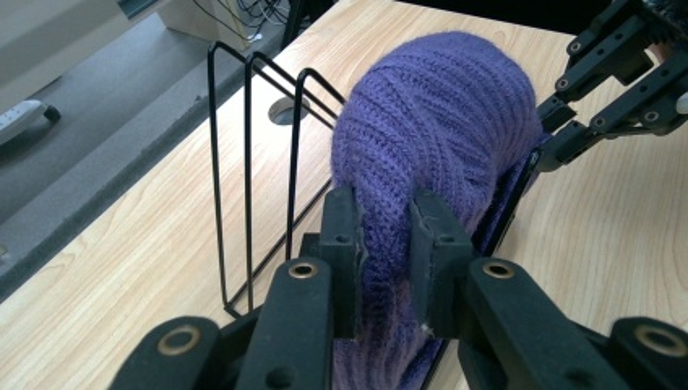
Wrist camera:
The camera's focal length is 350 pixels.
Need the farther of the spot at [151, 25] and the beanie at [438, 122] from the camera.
the spot at [151, 25]
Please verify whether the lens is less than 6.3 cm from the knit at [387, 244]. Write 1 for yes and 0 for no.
0
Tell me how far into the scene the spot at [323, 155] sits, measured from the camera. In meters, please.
approx. 0.358 m
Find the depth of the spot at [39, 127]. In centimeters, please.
approx. 141.5 cm
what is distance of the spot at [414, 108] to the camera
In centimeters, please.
approx. 10.4 cm
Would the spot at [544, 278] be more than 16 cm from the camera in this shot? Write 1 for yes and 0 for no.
1
